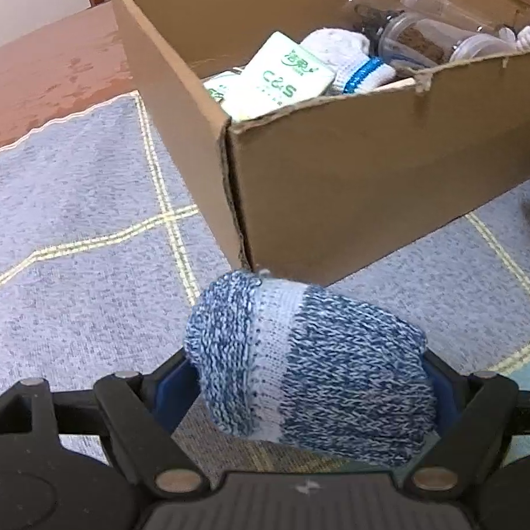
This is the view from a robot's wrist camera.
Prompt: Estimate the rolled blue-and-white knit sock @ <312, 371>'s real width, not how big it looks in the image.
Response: 5.0 centimetres

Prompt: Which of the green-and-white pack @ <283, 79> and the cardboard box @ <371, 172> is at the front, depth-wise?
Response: The cardboard box

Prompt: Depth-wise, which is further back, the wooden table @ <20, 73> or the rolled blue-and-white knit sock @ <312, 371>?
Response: The wooden table

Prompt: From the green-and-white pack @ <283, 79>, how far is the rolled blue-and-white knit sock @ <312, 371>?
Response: 18.0 centimetres

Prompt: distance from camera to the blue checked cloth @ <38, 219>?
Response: 23.6 centimetres

